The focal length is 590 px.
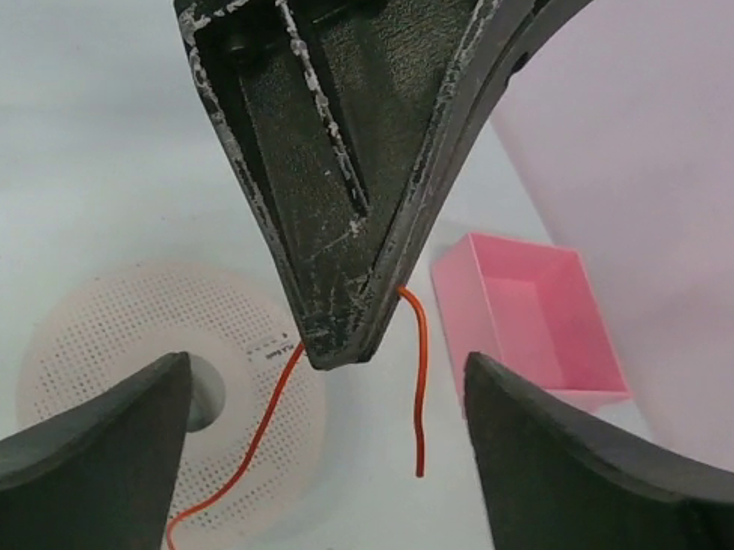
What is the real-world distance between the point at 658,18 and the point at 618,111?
0.324ft

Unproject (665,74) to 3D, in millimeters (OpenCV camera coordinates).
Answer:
(316, -212, 649)

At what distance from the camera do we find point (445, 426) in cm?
53.8

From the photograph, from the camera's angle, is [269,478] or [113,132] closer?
[269,478]

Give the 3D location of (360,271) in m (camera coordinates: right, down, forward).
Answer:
(-0.002, -0.001, 0.129)

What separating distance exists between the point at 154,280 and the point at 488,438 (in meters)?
0.327

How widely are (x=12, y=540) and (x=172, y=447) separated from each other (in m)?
0.067

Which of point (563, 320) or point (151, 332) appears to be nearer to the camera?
point (151, 332)

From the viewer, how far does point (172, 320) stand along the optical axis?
15.52 inches

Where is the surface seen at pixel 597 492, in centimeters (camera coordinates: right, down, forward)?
(3.0, 2.8, 7.7)

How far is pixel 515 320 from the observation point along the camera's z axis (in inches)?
25.59

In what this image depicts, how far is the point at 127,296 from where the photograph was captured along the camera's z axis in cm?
38.6

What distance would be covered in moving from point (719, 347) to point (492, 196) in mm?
300

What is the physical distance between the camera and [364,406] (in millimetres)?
508

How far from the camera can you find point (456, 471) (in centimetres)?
51.8

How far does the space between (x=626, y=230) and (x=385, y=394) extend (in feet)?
1.184

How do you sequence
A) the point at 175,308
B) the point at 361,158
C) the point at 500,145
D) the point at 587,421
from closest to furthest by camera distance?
1. the point at 587,421
2. the point at 361,158
3. the point at 175,308
4. the point at 500,145

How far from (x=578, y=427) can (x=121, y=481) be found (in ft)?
0.256

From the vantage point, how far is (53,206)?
467mm

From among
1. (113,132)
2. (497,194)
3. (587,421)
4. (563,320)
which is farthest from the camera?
(497,194)

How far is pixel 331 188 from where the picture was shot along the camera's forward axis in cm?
13.0

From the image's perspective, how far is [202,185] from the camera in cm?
54.8

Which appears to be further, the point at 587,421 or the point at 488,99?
the point at 488,99
